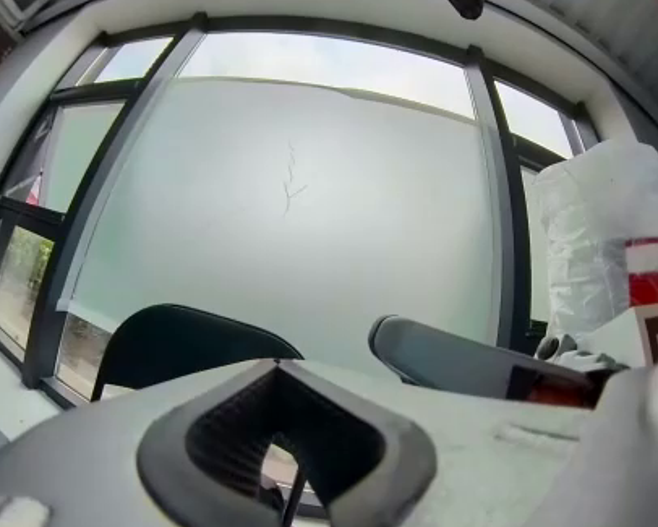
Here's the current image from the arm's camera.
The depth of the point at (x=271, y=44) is 0.993 m.
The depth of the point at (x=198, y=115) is 0.853 m.
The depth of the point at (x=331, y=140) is 0.881 m.
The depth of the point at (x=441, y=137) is 0.938 m.
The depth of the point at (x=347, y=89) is 0.940 m.
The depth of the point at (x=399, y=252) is 0.836 m.
